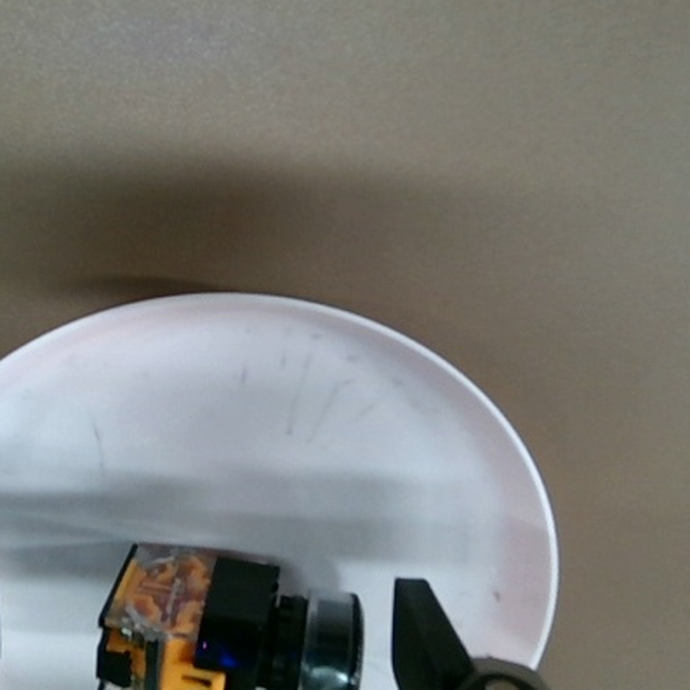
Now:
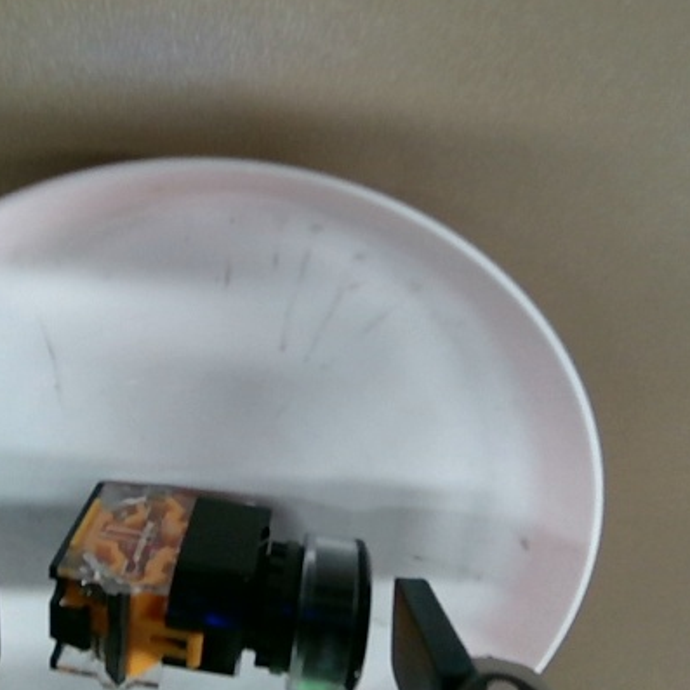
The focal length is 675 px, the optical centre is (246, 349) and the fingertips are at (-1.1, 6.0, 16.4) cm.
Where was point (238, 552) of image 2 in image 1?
[253, 604]
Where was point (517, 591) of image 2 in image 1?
[494, 629]
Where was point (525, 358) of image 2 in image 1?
[490, 443]
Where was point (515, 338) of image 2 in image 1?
[480, 426]
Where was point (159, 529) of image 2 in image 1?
[185, 584]
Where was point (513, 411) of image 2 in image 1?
[482, 483]
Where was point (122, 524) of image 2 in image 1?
[155, 580]
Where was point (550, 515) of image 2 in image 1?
[516, 571]
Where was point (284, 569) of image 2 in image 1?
[291, 619]
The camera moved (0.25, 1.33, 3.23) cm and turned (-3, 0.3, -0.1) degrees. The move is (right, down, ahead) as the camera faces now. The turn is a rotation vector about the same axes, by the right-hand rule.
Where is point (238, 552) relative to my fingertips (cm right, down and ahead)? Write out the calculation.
In image 1: (253, 604)
Lens distortion: small, but the point shifts too little to triangulate reliably
Depth ≈ 14.6 cm
Right of the camera = (x − centre x) × depth / focal length = (238 − 246) × 14.6 / 675 = -0.2 cm
Down from the camera = (y − centre y) × depth / focal length = (552 − 349) × 14.6 / 675 = 4.4 cm
From the fingertips = (right, down, depth) − fingertips = (-0.2, 4.4, 14.6) − (-1.1, 6.0, 16.4) = (0.9, -1.6, -1.8) cm
Between the fingers? maybe
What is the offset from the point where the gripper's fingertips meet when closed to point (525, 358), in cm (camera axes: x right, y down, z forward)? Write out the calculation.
In image 1: (490, 443)
Lens distortion: small
Without the rotation = (490, 443) rotated by (3, -0.3, 0.1) degrees = (484, 407)
Parallax in y = 407 − 358 = 49 px
Pixels from centre = 407 − 349 = 58 px
Depth = (focal length × move down − pixels from centre × move ahead) / parallax = (675 × 1.33 − 58 × 3.23) / 49 = (897.75 − 187.34) / 49 = 710.41 / 49 = 14.5 cm
Right of the camera = (x − centre x) × depth / focal length = (525 − 246) × 14.5 / 675 = 6.0 cm
Down from the camera = (y − centre y) × depth / focal length = (358 − 349) × 14.5 / 675 = 0.2 cm
From the fingertips = (right, down, depth) − fingertips = (6.0, 0.2, 14.5) − (-1.1, 6.0, 16.4) = (7.1, -5.8, -1.9) cm
Between the fingers? no
